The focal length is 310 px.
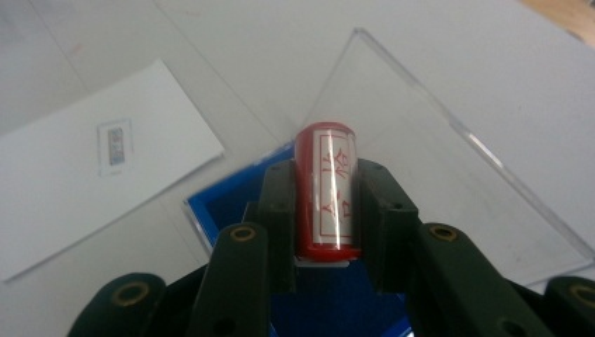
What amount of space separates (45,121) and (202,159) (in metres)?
0.12

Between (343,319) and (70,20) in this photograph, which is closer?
(343,319)

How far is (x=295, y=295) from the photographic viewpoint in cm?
16.8

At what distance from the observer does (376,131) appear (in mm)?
234

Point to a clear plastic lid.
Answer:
[421,141]

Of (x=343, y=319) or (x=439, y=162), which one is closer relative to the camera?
(x=343, y=319)

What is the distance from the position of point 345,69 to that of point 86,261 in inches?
9.21

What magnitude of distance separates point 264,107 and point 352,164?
0.519ft

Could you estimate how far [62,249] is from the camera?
186 mm

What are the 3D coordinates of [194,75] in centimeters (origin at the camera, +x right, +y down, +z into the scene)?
(-8.5, -7.7, 25.1)

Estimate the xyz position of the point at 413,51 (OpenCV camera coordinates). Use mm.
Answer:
(105, -105, 274)

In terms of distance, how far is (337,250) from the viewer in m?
0.08

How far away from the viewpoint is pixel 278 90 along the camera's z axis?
24.7 centimetres

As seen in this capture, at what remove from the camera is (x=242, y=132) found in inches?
9.00

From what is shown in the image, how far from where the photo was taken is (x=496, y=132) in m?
0.24

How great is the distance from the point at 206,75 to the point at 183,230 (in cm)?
13.0

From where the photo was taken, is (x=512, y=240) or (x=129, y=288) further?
(x=512, y=240)

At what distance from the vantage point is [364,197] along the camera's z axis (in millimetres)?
87
